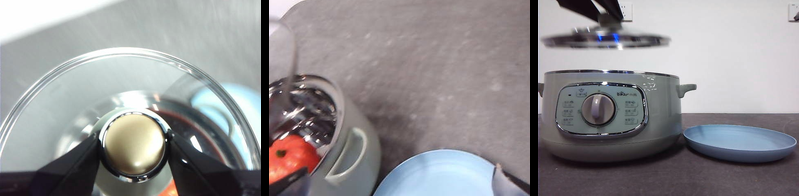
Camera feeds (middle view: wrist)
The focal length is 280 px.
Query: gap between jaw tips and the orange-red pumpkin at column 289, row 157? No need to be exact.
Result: Roughly 0.29m.
